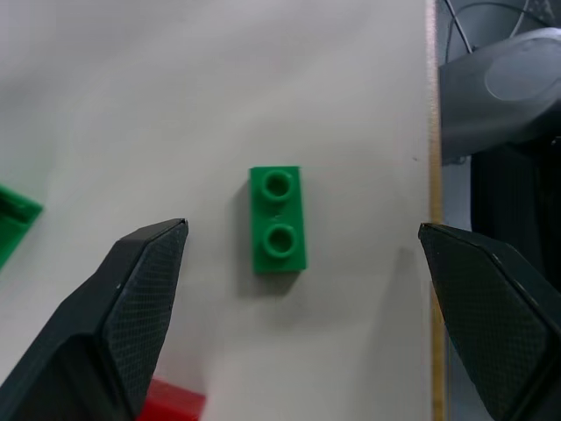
Which way the red block seen at (170, 403) moves to reach the small green studded plastic brick seen at (275, 190), left or right in the image: right.
The small green studded plastic brick seen at (275, 190) is the target; the vertical direction the red block seen at (170, 403) needs to travel in the image is up.
